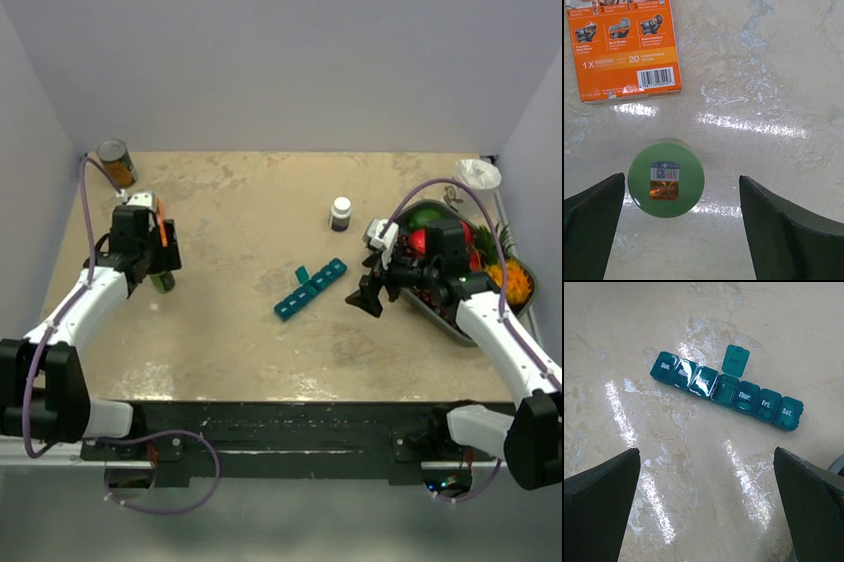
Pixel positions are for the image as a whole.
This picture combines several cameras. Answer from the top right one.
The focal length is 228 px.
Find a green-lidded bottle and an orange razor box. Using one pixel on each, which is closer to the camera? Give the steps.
Green-lidded bottle: at (665, 181), depth ≈ 14.4 cm
Orange razor box: at (623, 47), depth ≈ 21.8 cm
Depths: 14.4 < 21.8
Closer: green-lidded bottle
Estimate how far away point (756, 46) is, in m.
0.25
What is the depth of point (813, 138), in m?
0.26
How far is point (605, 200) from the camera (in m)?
0.11
